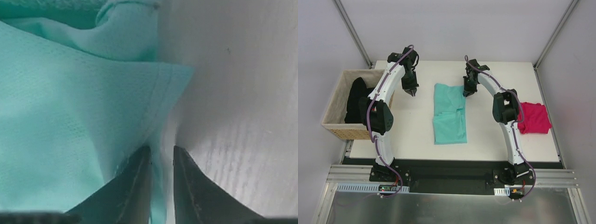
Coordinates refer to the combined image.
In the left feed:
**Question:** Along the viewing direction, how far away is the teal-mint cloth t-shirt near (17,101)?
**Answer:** 14.4 cm

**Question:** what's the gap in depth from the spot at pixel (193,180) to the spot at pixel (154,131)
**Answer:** 3.3 cm

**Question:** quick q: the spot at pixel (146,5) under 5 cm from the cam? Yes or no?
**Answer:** no

